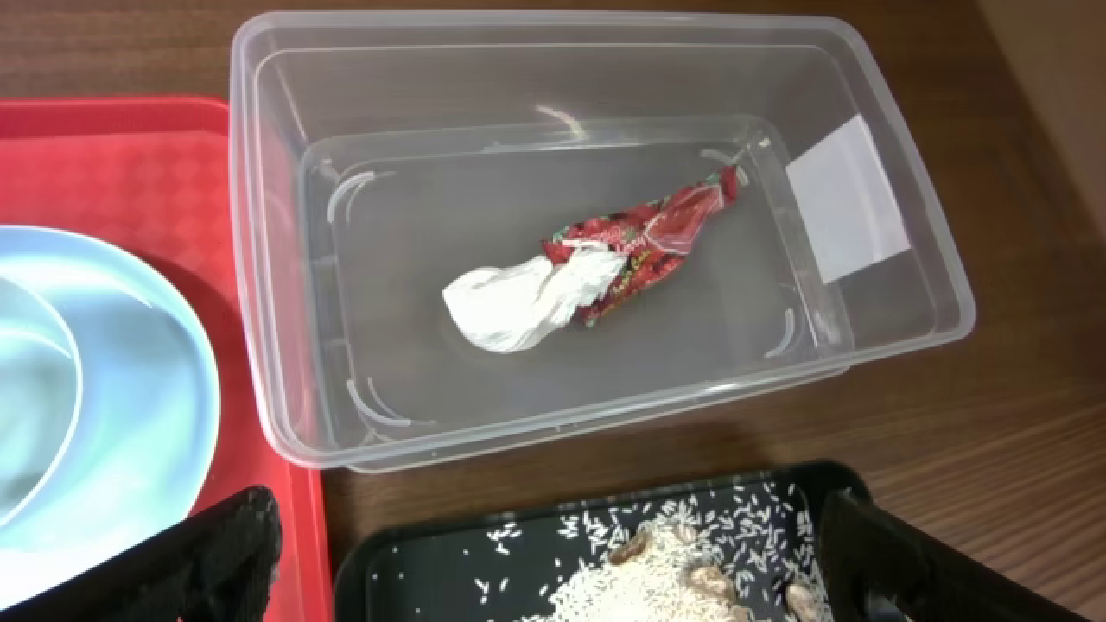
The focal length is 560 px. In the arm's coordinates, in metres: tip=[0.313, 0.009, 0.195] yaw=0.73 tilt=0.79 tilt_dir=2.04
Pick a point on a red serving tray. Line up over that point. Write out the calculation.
Red serving tray: at (113, 163)
Where the gripper would land: (450, 503)
Gap right in the picture ≈ -0.186 m
Gap up in the picture ≈ 0.168 m
Picture right, in the arm's axes = (cos(yaw), sin(yaw)) = (cos(0.73), sin(0.73)) = (0.745, 0.667)
Picture up, in the arm's axes = (-sin(yaw), cos(yaw)) = (-0.667, 0.745)
Move = gap right × picture right + gap up × picture up = -0.186 × (0.745, 0.667) + 0.168 × (-0.667, 0.745) = (-0.251, 0.001) m
Target = tip + move = (0.313, 0.009) + (-0.251, 0.001) = (0.062, 0.010) m
Distance to move = √((-0.251)² + 0.001²) = 0.251 m
Lined up already (within 0.02 m)? 0.251 ≥ 0.02, so no
